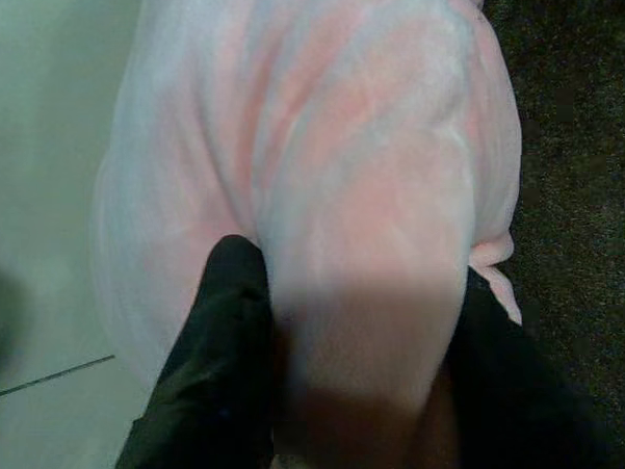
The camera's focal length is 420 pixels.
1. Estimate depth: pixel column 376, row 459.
6.3 centimetres
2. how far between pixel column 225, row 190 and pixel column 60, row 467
37.2 centimetres
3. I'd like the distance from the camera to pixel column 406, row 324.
6.1 centimetres
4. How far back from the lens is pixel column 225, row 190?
9.8 centimetres
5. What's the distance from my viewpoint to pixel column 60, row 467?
34.7 centimetres
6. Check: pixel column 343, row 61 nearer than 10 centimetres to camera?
yes
